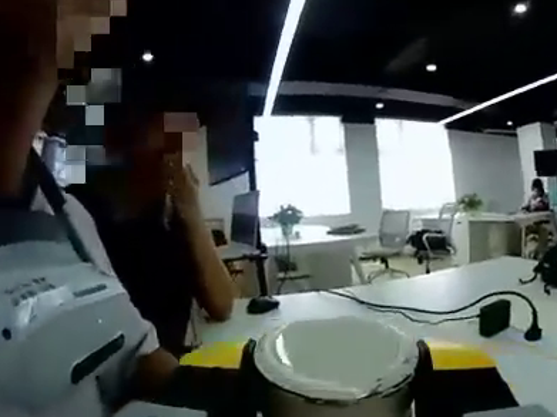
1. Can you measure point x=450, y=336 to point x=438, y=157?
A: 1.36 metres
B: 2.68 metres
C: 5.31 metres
C
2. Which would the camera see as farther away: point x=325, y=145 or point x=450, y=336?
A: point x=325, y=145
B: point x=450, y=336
A
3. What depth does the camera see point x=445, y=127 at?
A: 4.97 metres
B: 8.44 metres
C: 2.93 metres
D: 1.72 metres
A
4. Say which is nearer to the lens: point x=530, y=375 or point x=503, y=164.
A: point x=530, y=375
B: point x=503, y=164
A
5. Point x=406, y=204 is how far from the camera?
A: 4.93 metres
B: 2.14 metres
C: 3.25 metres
A
